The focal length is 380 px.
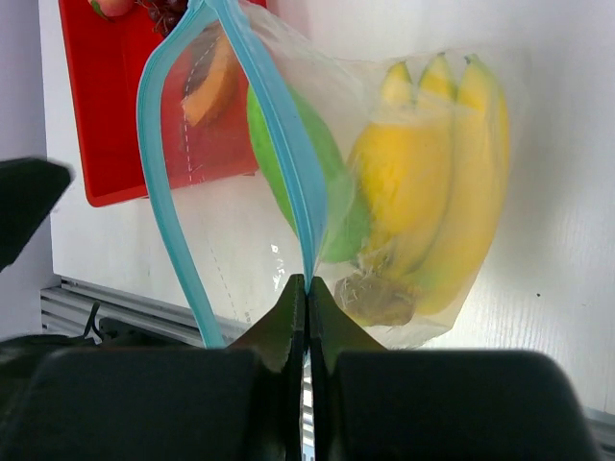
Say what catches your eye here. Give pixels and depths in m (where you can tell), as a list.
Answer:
- tray [106, 115]: 0.509 m
- orange papaya slice [206, 82]
- teal zipper [289, 163]

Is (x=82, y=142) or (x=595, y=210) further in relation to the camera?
(x=82, y=142)

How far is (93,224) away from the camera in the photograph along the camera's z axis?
0.63 metres

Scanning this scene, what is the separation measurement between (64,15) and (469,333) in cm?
61.3

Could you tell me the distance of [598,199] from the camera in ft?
0.95

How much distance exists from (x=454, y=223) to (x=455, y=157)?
4.8 cm

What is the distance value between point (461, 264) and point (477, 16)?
213 millimetres

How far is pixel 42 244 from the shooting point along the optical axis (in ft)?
2.36

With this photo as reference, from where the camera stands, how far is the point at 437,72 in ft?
0.92

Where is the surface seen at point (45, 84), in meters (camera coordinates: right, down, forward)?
(-0.473, -0.268, 0.662)

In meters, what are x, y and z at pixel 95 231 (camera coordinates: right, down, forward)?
(-0.365, -0.005, 0.632)

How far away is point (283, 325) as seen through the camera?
9.4cm

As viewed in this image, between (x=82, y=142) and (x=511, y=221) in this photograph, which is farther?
(x=82, y=142)

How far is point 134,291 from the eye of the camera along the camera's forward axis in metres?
0.59

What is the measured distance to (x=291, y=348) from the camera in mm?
79

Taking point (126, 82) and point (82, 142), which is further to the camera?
point (126, 82)

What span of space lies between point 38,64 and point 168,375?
883 mm

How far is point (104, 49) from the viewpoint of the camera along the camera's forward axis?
1.704ft
